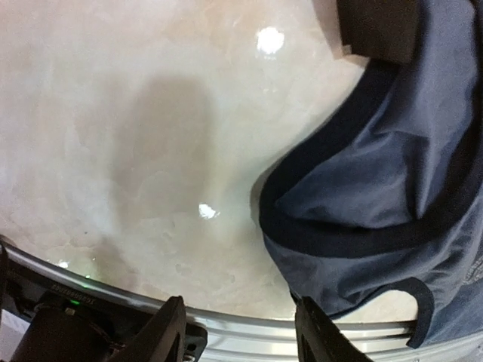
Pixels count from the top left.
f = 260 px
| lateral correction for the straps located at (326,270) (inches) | right: 1.9 |
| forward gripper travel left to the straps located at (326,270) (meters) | 0.034 |
